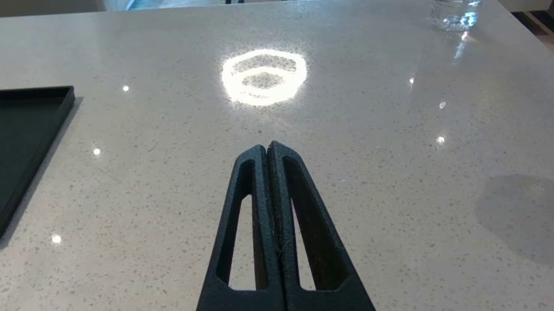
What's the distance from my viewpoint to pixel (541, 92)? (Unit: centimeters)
Approx. 51.5 cm

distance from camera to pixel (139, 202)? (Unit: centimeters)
Approx. 37.6 cm

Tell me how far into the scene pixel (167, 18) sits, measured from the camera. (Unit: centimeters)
Approx. 69.9 cm

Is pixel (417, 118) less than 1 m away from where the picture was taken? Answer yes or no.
Yes

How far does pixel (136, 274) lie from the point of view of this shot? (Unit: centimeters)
Approx. 31.6 cm

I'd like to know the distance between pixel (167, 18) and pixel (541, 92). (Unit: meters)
Approx. 0.541 m

